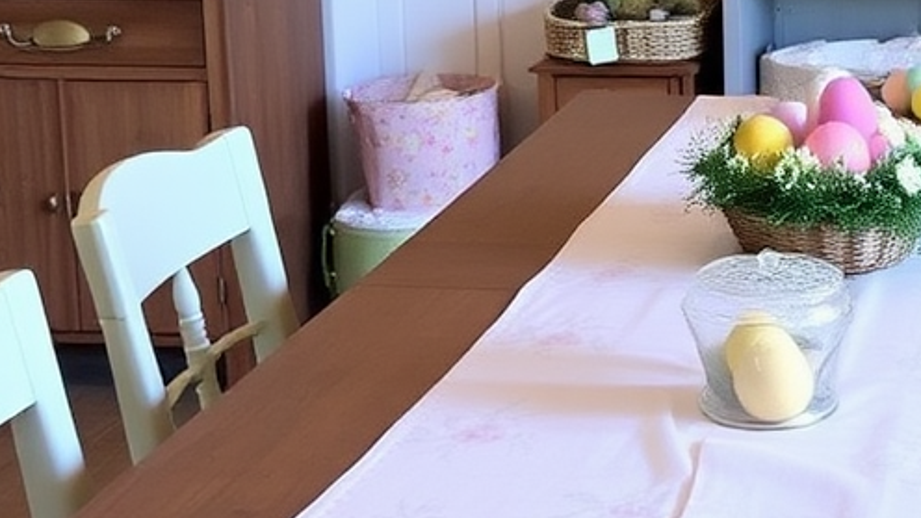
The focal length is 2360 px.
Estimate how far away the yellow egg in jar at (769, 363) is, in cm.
200.2
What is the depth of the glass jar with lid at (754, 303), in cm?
205.7
